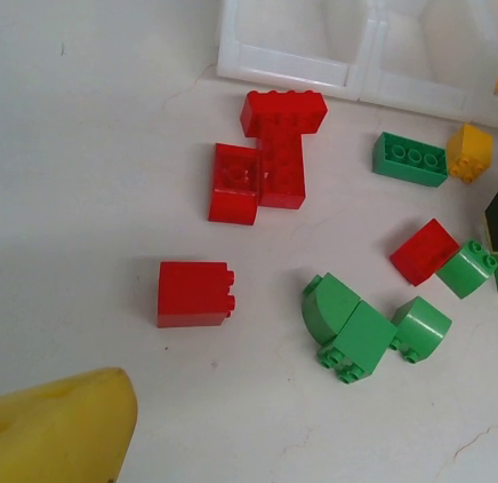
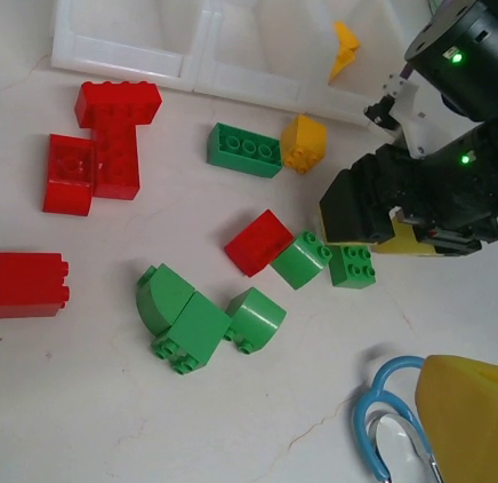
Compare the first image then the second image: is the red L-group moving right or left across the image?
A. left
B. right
A.

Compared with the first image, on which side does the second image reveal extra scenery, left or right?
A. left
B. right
B.

